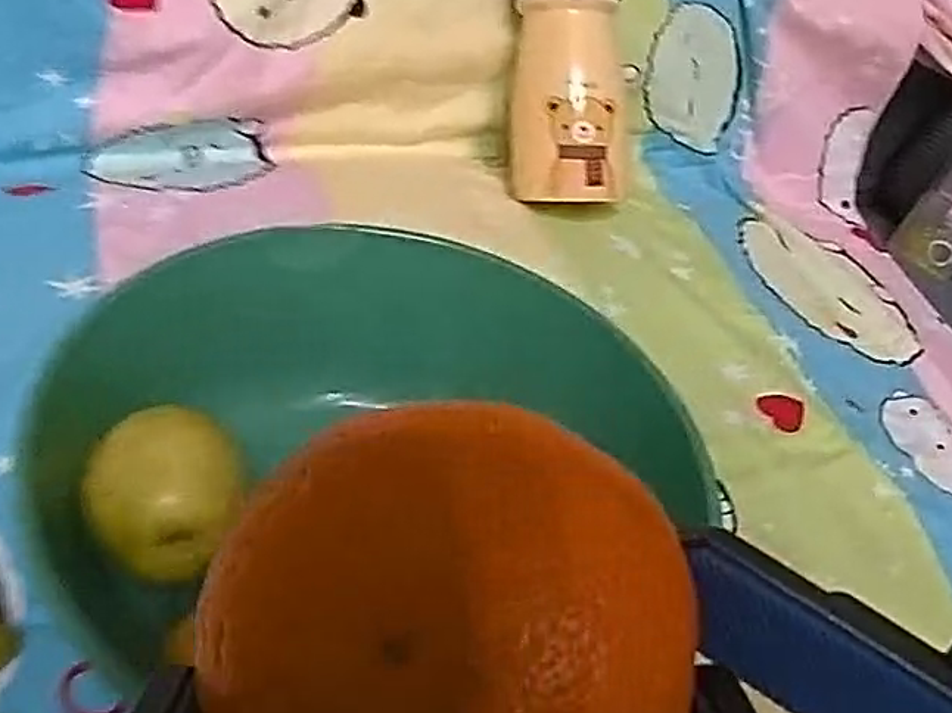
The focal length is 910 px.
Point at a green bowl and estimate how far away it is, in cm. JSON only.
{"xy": [285, 330], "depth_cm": 32.6}
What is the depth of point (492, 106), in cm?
53.0
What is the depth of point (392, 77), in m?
0.49
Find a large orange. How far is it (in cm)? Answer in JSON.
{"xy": [448, 616], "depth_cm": 9.4}
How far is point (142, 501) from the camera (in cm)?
26.0
